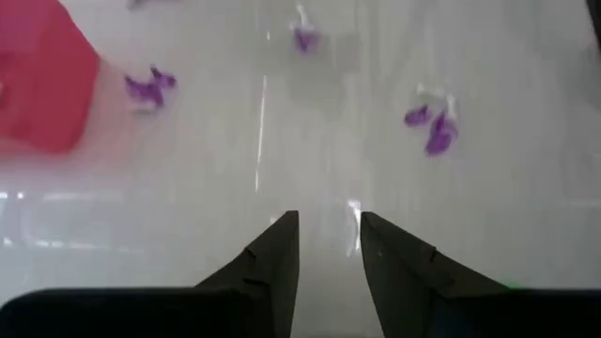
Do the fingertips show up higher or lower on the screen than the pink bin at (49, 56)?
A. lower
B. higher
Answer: A
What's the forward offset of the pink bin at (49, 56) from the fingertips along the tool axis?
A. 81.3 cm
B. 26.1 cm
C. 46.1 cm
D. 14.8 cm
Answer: D
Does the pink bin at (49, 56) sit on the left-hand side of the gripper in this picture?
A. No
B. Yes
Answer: B
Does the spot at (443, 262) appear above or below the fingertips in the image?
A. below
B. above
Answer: A
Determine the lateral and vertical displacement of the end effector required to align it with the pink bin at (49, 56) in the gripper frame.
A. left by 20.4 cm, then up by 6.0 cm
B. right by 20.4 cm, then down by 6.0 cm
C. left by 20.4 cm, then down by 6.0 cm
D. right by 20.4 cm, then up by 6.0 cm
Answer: A
